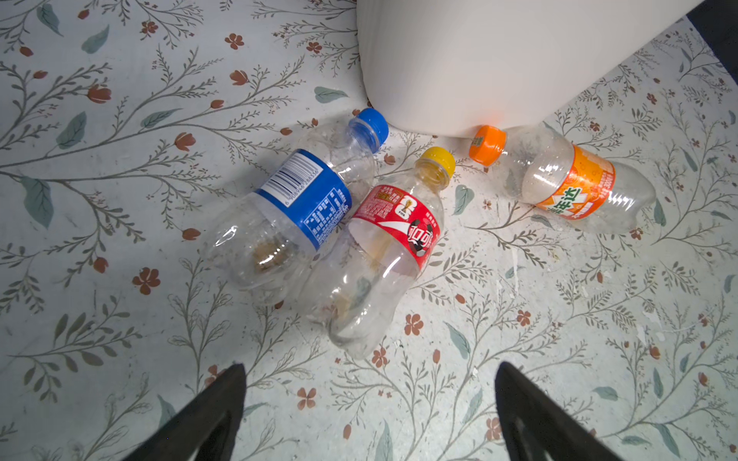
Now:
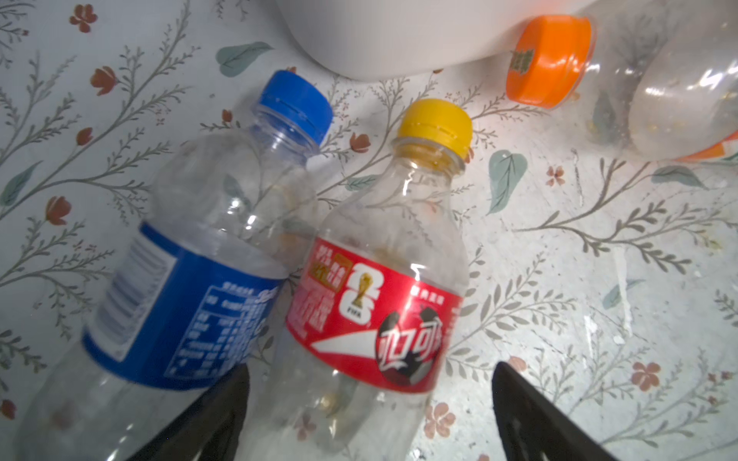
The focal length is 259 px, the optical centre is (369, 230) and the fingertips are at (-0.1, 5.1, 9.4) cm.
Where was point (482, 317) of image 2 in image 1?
[444, 269]
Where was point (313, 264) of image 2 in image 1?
[379, 194]
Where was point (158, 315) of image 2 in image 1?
[309, 191]
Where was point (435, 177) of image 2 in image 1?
[434, 183]
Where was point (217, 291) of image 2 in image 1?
[335, 192]
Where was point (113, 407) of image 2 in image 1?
[277, 230]
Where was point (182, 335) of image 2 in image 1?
[316, 205]
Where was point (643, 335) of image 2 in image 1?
[523, 296]
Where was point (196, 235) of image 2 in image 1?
[331, 163]
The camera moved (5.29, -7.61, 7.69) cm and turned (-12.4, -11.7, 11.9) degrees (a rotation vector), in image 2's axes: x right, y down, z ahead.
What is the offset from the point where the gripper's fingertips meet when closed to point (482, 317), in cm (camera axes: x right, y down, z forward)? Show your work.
Match in image 1: (444, 269)
Lens distortion: small
Without the rotation = (444, 269) rotated by (12.4, 11.7, -11.9) degrees = (507, 190)
Shift in y = 190 − 317 = -127 px
Pixels from centre = 190 − 230 = -40 px
Depth = (focal length × move down − pixels from centre × move ahead) / shift = (259 × (-7.61) − (-40) × 7.69) / (-127) = (-1970.99 − (-307.6)) / (-127) = -1663.39 / (-127) = 13.1 cm
Right of the camera ≈ 5.7 cm
Down from the camera ≈ 4.1 cm
Offset = (right, down, depth) − fingertips = (5.7, 4.1, 13.1) − (-0.1, 5.1, 9.4) = (5.8, -1.0, 3.7) cm
Would the fingertips close on that exact spot? no
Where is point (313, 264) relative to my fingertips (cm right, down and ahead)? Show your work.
Match in image 1: (379, 194)
Lens distortion: small
Without the rotation = (379, 194) rotated by (12.4, 11.7, -11.9) degrees = (421, 125)
Shift in y = 125 − 264 = -139 px
Pixels from centre = 125 − 230 = -105 px
Depth = (focal length × move down − pixels from centre × move ahead) / shift = (259 × (-7.61) − (-105) × 7.69) / (-139) = (-1970.99 − (-807.45)) / (-139) = -1163.54 / (-139) = 8.4 cm
Right of the camera = (x − centre x) × depth / focal length = (313 − 369) × 8.4 / 259 = -1.8 cm
Down from the camera = (y − centre y) × depth / focal length = (264 − 230) × 8.4 / 259 = 1.1 cm
Offset = (right, down, depth) − fingertips = (-1.8, 1.1, 8.4) − (-0.1, 5.1, 9.4) = (-1.7, -4.0, -1.0) cm
Would the fingertips close on that exact spot? no
